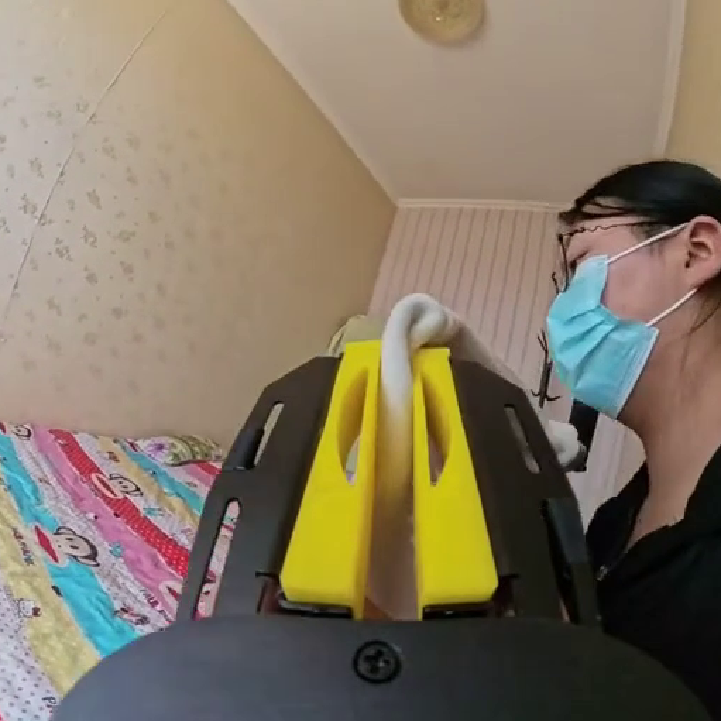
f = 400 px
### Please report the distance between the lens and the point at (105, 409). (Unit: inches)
approximately 68.3 in

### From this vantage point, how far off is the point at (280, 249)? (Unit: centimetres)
approximately 250.8 cm

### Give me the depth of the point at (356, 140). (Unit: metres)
approximately 2.768 m

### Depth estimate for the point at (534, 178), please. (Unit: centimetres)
approximately 268.8 cm

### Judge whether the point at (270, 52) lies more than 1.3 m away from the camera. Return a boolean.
true

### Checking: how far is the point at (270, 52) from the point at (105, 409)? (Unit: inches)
approximately 88.1 in

